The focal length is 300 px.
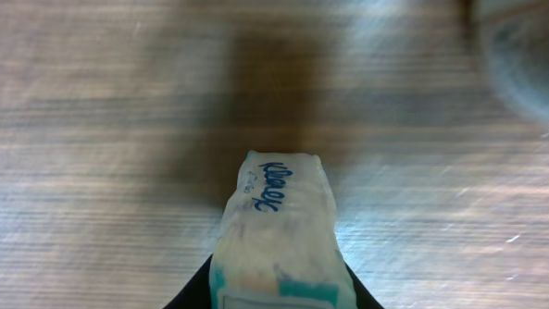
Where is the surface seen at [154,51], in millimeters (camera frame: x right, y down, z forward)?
(-35, -30, 85)

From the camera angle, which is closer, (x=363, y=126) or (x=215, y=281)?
(x=215, y=281)

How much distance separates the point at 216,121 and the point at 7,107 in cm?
6.7

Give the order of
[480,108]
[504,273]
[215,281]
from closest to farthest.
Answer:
[215,281] → [480,108] → [504,273]

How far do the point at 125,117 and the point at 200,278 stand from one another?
0.182ft

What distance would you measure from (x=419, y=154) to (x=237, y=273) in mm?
65

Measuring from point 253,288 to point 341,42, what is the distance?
0.215 feet

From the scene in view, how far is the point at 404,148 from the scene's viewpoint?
0.093 metres

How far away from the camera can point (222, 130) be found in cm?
9.3

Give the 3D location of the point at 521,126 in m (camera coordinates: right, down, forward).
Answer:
(0.072, -0.008, 0.088)

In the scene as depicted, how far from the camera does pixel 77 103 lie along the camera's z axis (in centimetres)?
9.2

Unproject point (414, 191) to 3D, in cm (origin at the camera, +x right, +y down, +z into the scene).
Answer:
(4.5, 1.2, 9.8)

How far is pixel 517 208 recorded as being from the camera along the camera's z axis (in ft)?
0.323

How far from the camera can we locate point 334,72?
0.085 metres

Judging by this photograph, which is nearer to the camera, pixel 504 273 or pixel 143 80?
pixel 143 80

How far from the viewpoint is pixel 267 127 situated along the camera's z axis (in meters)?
0.092

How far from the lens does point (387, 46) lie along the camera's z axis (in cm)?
8.2

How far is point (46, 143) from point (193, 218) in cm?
5.4

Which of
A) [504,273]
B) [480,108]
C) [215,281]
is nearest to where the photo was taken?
[215,281]

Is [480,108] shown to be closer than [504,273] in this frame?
Yes

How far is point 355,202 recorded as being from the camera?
0.100m

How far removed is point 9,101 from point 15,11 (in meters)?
0.028

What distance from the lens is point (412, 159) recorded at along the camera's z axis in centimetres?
9.4
